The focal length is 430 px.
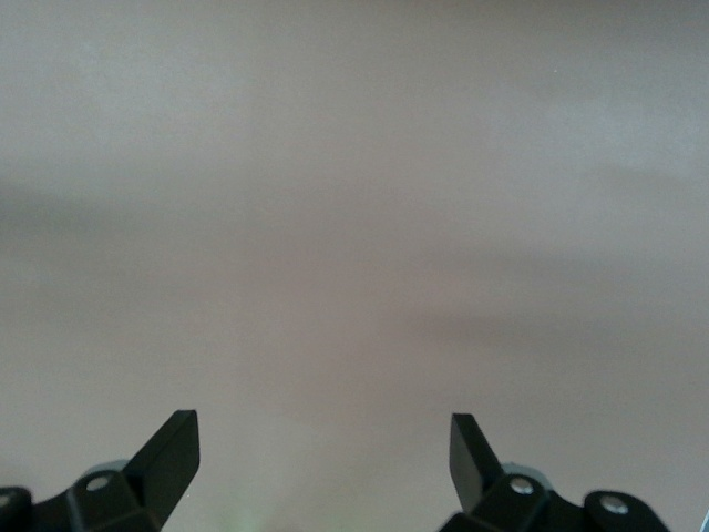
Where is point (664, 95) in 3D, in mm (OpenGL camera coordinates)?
(365, 204, -505)

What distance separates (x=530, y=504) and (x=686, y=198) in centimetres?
59.5

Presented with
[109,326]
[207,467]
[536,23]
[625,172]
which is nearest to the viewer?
[536,23]

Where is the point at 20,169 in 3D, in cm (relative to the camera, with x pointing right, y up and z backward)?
(-41.6, 12.2, -52.4)

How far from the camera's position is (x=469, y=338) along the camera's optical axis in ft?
1.922

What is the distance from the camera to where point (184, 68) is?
0.495 metres

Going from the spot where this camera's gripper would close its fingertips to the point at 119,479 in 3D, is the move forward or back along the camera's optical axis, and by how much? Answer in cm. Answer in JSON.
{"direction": "back", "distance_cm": 5.8}

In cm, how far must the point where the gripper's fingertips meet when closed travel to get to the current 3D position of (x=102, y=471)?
7.5

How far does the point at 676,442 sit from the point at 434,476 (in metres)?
0.359

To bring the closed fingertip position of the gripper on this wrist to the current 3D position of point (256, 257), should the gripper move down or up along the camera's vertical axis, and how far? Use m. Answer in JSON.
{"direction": "up", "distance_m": 0.073}

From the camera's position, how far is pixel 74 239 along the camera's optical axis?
548 millimetres

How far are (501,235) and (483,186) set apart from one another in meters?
0.067

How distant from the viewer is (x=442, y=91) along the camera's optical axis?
19.82 inches

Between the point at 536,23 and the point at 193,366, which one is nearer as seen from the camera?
the point at 536,23

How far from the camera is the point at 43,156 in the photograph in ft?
1.707

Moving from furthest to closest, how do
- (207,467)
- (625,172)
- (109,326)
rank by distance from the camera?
(207,467), (109,326), (625,172)

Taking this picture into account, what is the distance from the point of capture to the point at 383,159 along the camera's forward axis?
52.3 cm

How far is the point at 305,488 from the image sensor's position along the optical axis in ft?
2.134

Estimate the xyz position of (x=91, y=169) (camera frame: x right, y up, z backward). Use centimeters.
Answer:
(-32.8, 12.2, -52.4)

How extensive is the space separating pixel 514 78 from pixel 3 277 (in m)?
0.695

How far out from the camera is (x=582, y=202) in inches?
21.16

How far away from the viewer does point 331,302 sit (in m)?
0.571

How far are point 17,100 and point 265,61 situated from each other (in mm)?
299

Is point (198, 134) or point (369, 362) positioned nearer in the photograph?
point (198, 134)

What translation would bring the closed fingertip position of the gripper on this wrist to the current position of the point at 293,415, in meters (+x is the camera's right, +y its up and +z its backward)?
(-0.082, -0.152, -0.452)

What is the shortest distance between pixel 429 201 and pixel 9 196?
0.527 metres

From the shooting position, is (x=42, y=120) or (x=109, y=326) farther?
(x=109, y=326)
